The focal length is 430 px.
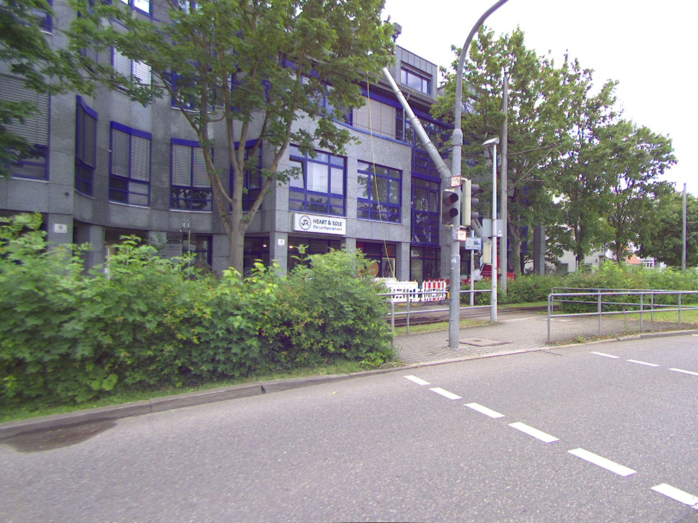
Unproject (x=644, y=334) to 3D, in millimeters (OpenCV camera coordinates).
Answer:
(6877, 1635, 9515)

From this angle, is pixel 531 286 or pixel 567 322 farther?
pixel 531 286

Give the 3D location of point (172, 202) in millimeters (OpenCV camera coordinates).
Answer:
(-7610, -2465, 19245)

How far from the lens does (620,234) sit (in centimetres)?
3150

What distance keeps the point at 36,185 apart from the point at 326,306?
1155 centimetres

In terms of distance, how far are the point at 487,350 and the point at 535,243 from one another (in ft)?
89.7

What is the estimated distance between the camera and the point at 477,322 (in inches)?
465

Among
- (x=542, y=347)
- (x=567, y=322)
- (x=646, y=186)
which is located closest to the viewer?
(x=542, y=347)

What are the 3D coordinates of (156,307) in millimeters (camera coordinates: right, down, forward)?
(-2246, 513, 5215)

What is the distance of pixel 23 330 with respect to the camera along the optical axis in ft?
14.5

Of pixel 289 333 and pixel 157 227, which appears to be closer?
pixel 289 333

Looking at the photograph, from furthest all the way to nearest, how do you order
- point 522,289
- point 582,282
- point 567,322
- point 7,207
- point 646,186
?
point 646,186 > point 522,289 > point 582,282 > point 7,207 > point 567,322

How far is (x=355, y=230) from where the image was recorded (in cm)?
2089

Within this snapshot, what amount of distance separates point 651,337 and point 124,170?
61.6ft

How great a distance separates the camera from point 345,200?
20553 millimetres

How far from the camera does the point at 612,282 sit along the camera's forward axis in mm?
14157

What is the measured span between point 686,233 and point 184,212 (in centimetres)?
4920

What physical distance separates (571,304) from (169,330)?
13533 mm

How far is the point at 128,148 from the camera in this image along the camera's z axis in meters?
18.1

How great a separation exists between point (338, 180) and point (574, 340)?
16.7 m

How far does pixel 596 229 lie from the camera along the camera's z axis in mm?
28325

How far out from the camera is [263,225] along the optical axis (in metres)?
18.6

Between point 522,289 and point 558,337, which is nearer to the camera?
point 558,337
